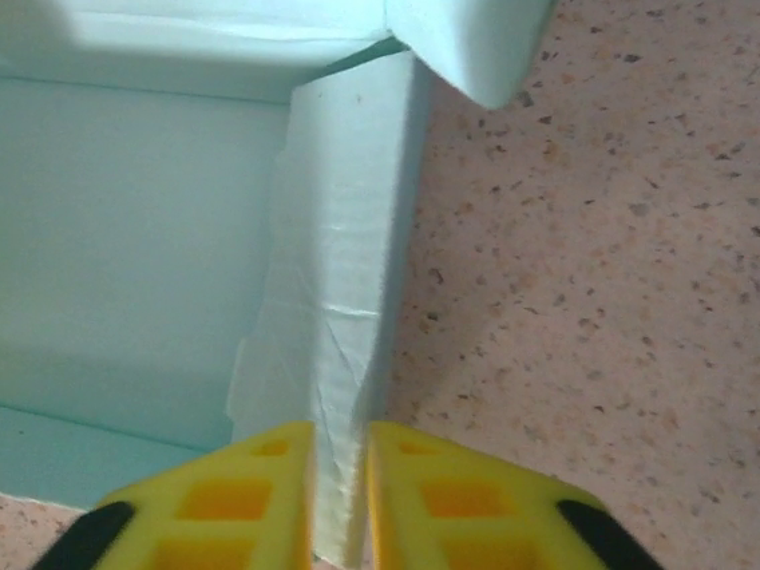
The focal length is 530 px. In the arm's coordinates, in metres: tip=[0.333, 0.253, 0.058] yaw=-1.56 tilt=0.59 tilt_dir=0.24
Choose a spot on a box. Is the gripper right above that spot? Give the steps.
Box: pixel (163, 122)
Where the gripper would land: (341, 448)
Error right in the image: about -0.057 m
Error up in the image: about 0.081 m
Image right, in the arm's axes = (cos(yaw), sin(yaw)) = (cos(-1.56), sin(-1.56)) = (0.011, -1.000)
Image up, in the arm's axes = (-sin(yaw), cos(yaw)) = (1.000, 0.011)
Move = error right * image right + error up * image up = -0.057 * (0.011, -1.000) + 0.081 * (1.000, 0.011) = (0.080, 0.058) m
Target = tip + move = (0.333, 0.253) + (0.080, 0.058) = (0.413, 0.311) m
Length of the move = sqrt(0.080^2 + 0.058^2) = 0.099 m
Lined up (within 0.02 m)? 0.099 >= 0.02, so no
